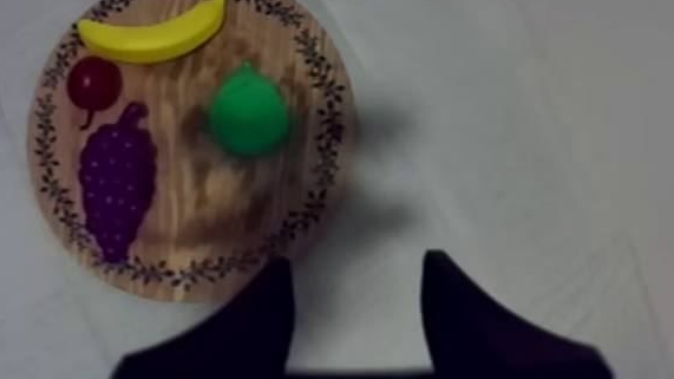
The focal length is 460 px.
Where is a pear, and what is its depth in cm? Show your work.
Location: (248, 112)
Endpoints: (220, 86), (279, 145)
Span in the image = √((279 - 220)² + (145 - 86)²) = 83 px
True span ≈ 6.6 cm
Depth = focal length × true span / span in the image = 460 × 6.6 / 83 = 36.6 cm
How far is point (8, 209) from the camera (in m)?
0.32
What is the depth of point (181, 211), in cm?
36.4
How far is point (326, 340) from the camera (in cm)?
37.8
